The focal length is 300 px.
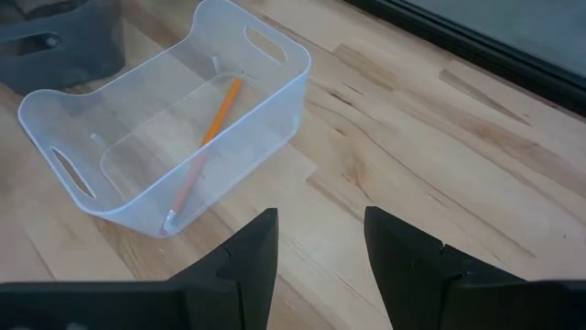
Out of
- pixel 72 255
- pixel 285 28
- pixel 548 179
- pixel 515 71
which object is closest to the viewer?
pixel 72 255

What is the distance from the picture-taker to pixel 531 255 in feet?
0.784

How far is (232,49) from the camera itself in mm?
315

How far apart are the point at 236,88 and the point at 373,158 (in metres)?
0.164

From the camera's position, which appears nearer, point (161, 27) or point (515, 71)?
point (515, 71)

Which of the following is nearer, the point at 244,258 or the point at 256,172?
the point at 244,258

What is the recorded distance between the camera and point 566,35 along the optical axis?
356 millimetres

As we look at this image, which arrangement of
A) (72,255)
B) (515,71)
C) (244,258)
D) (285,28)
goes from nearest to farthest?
(244,258) → (72,255) → (515,71) → (285,28)

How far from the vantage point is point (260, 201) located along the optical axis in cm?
26.7

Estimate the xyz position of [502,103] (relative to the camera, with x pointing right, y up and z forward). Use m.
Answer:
(0.224, 0.068, 0.318)

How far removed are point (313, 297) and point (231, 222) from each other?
9.1 cm

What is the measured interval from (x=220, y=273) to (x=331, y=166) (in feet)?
0.753

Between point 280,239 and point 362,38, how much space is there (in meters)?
0.272

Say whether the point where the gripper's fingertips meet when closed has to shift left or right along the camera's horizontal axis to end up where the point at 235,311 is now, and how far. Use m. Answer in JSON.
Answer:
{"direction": "left", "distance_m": 0.022}

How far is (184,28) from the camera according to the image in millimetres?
391

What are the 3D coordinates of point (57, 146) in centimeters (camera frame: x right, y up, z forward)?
(-18.2, 1.6, 22.7)

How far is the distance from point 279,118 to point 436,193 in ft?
0.509

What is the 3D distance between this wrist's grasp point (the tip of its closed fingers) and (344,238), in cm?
14.9

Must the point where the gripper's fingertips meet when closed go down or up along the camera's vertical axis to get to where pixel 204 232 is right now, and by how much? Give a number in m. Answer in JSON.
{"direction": "down", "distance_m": 0.037}

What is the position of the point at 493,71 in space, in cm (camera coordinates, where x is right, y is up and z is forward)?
(22.9, 10.9, 33.8)

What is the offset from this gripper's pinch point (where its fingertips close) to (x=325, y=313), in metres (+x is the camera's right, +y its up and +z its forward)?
(0.013, -0.090, 0.112)

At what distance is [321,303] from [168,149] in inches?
7.93

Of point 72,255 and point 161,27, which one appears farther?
point 161,27

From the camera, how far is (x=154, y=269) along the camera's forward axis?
23.8 cm

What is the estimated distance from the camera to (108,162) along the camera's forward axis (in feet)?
0.946

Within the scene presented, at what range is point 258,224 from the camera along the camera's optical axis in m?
0.091

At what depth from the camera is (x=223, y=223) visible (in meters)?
0.257
